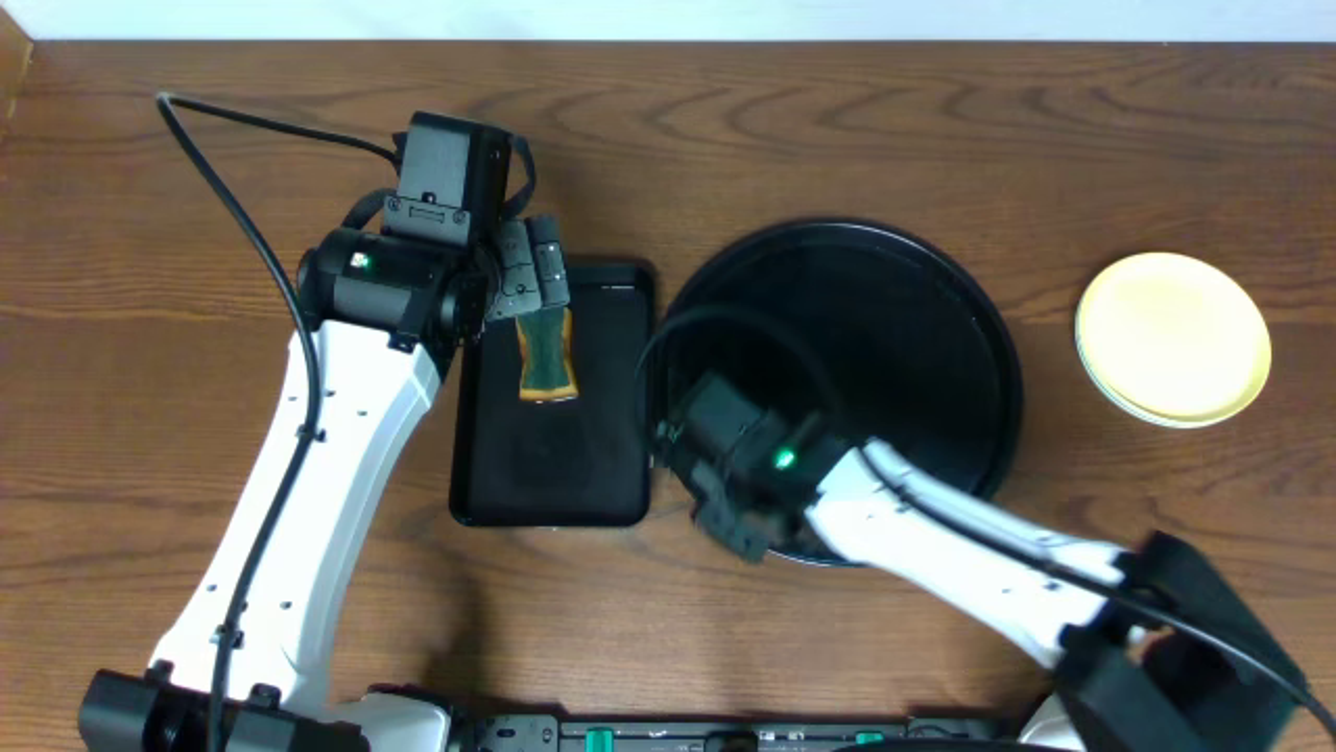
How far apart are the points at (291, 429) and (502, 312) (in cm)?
23.8
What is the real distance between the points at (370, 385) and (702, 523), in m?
0.372
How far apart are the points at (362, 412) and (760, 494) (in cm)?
27.0
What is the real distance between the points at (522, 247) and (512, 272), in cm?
1.9
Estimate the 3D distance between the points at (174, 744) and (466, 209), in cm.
31.0
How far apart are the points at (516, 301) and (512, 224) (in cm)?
5.4
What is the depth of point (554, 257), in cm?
68.6
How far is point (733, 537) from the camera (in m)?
0.772
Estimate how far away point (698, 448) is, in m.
0.687
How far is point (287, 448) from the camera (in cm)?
44.8
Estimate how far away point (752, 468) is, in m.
0.659
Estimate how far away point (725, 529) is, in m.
0.773
